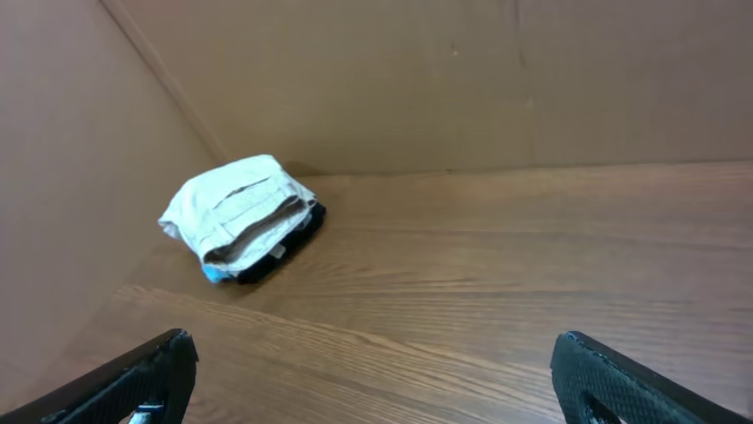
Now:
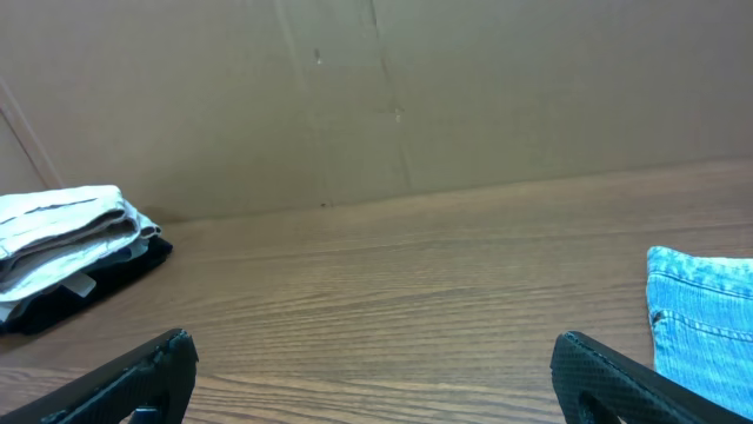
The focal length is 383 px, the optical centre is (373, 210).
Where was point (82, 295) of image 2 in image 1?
[278, 257]
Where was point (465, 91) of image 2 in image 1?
[607, 83]
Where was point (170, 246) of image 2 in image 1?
[324, 208]
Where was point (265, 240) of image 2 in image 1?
[405, 210]
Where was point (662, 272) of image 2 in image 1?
out of view
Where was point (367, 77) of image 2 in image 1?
[504, 67]
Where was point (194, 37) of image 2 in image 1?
[332, 29]
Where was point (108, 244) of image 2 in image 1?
[289, 220]
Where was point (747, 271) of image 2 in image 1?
out of view
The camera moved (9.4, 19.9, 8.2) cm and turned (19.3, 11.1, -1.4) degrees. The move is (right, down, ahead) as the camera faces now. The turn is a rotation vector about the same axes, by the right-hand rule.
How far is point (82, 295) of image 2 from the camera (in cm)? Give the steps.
Same point in image 1: (278, 257)
Lens distortion: small
Corrected for the turn = (278, 257) rotated by (-19.3, -11.1, 1.4) degrees = (174, 405)
Parallax in y = 405 - 295 = 110 px
Pixels from centre = 405 - 210 = 195 px
Depth = (focal length * move down - pixels from centre * move ahead) / parallax = (383 * 19.9 - 195 * 8.2) / 110 = (7621.7 - 1599) / 110 = 6022.7 / 110 = 54.8 cm
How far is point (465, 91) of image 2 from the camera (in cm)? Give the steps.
Same point in image 1: (607, 83)
Lens distortion: small
Corrected for the turn = (607, 83) rotated by (-19.3, -11.1, 1.4) degrees = (508, 226)
Parallax in y = 226 - 91 = 135 px
Pixels from centre = 226 - 210 = 16 px
Depth = (focal length * move down - pixels from centre * move ahead) / parallax = (383 * 19.9 - 16 * 8.2) / 135 = (7621.7 - 131.2) / 135 = 7490.5 / 135 = 55.5 cm
